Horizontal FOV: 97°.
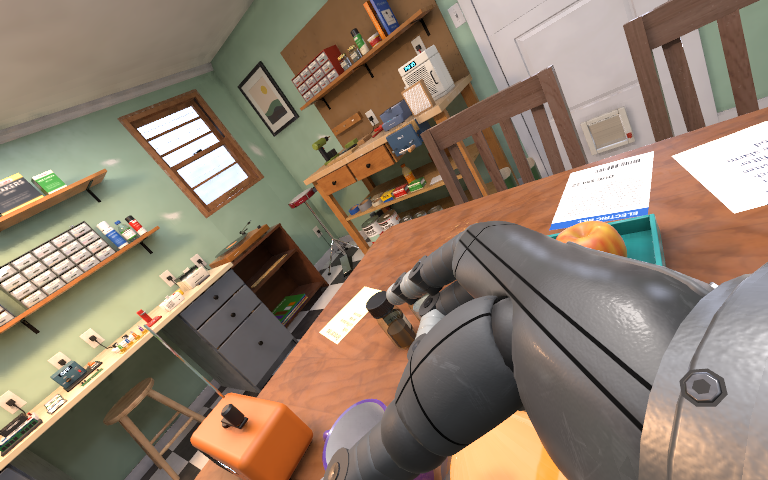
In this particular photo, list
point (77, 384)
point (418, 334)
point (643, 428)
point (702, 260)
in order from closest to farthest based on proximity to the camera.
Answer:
point (643, 428) < point (418, 334) < point (702, 260) < point (77, 384)

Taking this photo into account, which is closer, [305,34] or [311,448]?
[311,448]

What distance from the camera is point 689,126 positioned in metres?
0.809

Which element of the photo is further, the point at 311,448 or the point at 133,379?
the point at 133,379

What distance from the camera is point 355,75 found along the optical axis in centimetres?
251.5

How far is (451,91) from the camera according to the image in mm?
1936

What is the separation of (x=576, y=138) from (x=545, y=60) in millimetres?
1377

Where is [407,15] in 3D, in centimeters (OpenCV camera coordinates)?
(14.5, -139.0, 211.8)

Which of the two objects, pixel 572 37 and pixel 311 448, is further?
pixel 572 37

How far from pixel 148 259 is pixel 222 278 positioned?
73.7 centimetres

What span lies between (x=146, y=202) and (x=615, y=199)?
9.557 feet

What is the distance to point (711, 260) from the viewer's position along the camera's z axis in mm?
384

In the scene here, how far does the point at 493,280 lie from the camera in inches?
3.34

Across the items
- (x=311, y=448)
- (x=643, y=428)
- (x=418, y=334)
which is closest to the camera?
(x=643, y=428)

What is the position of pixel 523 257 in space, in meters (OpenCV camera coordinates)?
(0.033, 0.004, 0.080)

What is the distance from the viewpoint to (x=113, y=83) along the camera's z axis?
2360 mm

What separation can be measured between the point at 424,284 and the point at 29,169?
117.55 inches

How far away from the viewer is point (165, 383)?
2387 millimetres

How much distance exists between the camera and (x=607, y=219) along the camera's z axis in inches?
21.07

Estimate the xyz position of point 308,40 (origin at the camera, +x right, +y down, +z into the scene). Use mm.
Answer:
(-554, -1465, 2513)

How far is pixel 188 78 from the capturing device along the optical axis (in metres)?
2.949

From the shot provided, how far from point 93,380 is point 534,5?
291.7cm
